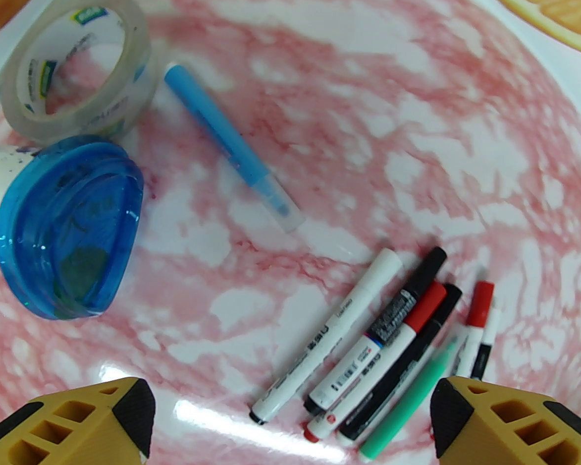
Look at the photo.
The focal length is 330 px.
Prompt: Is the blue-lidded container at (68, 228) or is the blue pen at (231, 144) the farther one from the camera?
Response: blue pen

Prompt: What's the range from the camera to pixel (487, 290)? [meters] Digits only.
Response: 0.230

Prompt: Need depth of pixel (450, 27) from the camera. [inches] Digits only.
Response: 9.7

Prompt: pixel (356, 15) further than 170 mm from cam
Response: Yes.

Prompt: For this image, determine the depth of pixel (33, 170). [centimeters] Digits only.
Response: 10.0

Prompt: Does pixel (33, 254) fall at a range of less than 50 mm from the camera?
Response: No.

